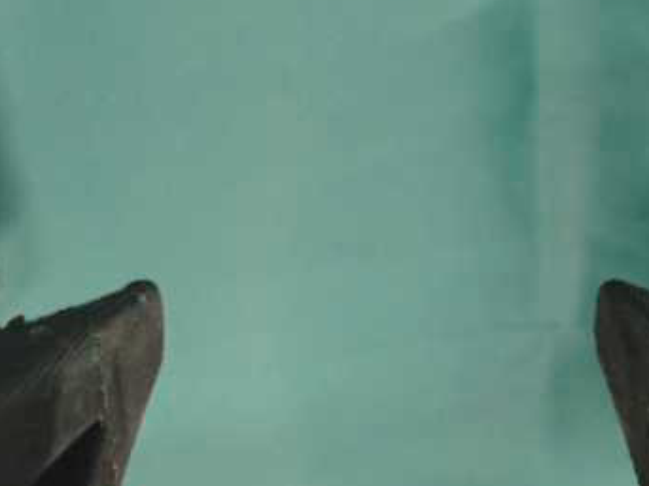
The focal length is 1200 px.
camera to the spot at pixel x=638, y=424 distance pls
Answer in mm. about 146 millimetres
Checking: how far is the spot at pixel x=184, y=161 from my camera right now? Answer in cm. about 39.6 centimetres
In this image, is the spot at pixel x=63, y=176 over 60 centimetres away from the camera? no
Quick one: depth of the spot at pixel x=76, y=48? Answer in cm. about 37.6 centimetres
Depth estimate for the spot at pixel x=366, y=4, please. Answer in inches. about 14.7 inches
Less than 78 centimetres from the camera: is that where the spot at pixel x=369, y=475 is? yes
